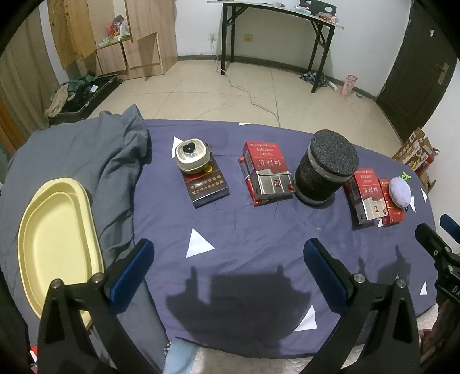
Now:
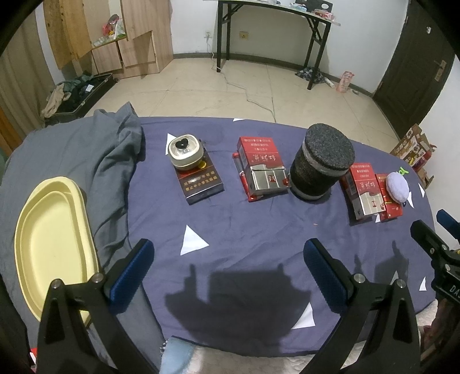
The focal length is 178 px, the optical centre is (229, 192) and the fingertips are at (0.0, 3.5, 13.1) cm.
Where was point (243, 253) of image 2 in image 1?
[246, 257]
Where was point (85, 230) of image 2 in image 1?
[90, 231]
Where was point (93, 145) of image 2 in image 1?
[97, 147]
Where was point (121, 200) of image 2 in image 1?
[127, 202]
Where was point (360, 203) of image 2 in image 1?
[363, 208]
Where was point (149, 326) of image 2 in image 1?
[152, 327]
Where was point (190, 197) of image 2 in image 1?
[196, 200]
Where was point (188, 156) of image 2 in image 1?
[195, 160]
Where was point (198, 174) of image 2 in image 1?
[204, 178]
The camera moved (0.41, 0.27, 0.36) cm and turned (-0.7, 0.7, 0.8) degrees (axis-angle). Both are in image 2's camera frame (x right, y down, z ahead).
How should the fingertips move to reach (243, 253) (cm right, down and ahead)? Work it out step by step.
Match in image 1: (246, 257)
Lens distortion: small
With the camera's turn undone = (246, 257) rotated by (0.7, -0.7, -0.8) degrees = (245, 254)
Disparity in x = 245 - 243 = 2 px, too small to triangulate
Depth ≈ 20.9 cm
Right of the camera ≈ 1.7 cm
Down from the camera ≈ 7.5 cm
From the fingertips = (right, down, depth) - fingertips = (1.7, 7.5, 20.9) - (0.0, 3.5, 13.1) = (1.7, 4.0, 7.8) cm
Between the fingers? no
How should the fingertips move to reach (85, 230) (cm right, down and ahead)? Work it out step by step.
Match in image 1: (90, 231)
Lens distortion: too large to triangulate
Depth ≈ 17.6 cm
Right of the camera ≈ -19.3 cm
Down from the camera ≈ 5.1 cm
From the fingertips = (right, down, depth) - fingertips = (-19.3, 5.1, 17.6) - (0.0, 3.5, 13.1) = (-19.3, 1.6, 4.5) cm
Between the fingers? no
